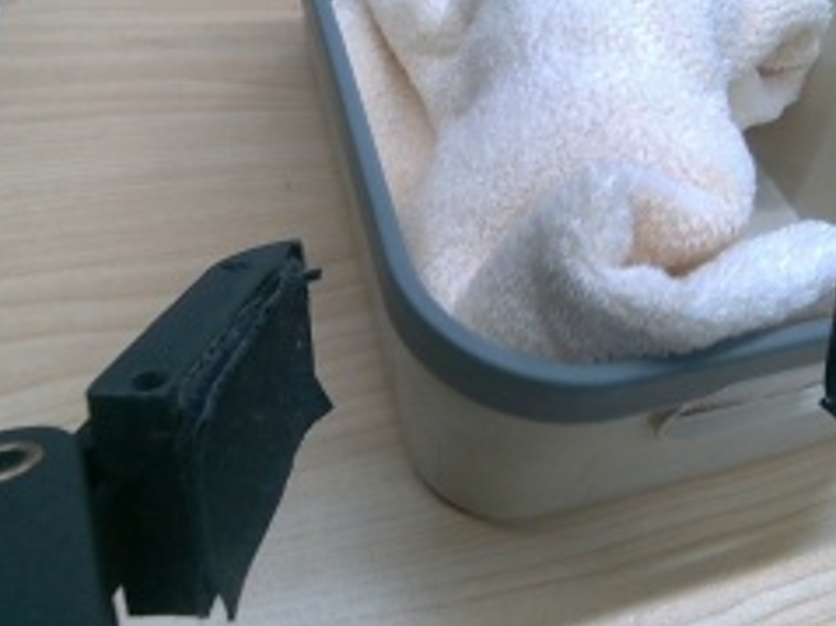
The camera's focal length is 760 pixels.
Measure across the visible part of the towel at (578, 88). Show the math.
Actual span ~ 14.1 cm
Endpoints: (417, 97), (801, 78)
Span in pixels = sqrt((801 - 417)**2 + (97 - 78)**2) = 384 px
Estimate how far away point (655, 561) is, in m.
0.21
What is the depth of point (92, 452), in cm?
6.7
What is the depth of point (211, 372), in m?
0.07
